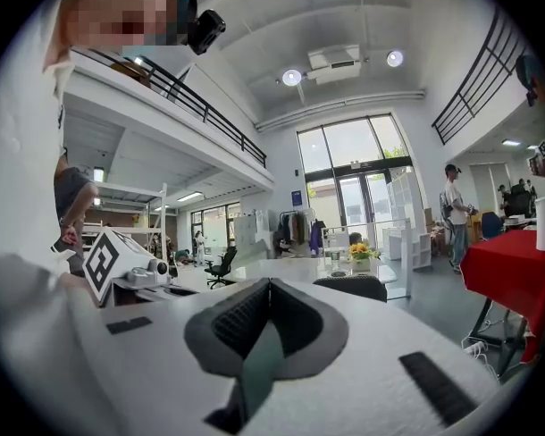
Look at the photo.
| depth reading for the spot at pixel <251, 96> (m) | 3.80 |
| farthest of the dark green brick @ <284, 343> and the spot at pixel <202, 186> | Not found |
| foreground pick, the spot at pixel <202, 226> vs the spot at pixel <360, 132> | spot at pixel <360, 132> |
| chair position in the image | <356, 285> |
